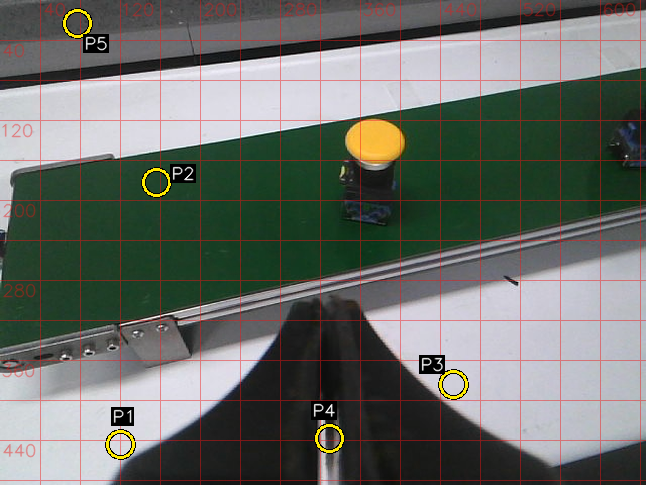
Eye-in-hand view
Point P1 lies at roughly 34 cm from the camera.
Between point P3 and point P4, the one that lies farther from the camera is point P3.
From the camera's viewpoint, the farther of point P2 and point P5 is point P5.
